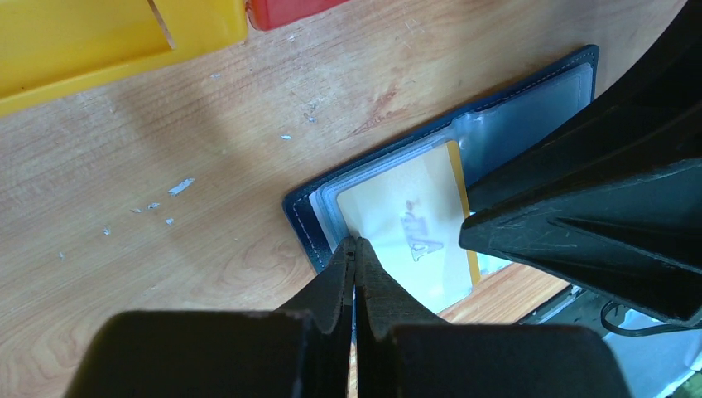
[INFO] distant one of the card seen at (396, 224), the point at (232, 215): The card seen at (396, 224).
